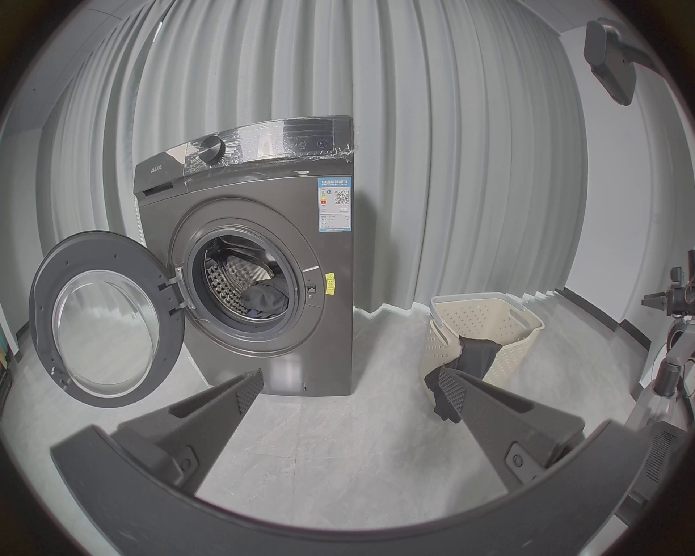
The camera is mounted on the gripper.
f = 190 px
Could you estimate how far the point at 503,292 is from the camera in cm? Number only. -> 117.9
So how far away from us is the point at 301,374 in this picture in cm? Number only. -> 56.3
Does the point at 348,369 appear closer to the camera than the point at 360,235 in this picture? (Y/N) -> Y
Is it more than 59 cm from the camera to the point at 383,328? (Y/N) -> Y
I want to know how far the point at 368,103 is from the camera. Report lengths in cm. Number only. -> 68.8
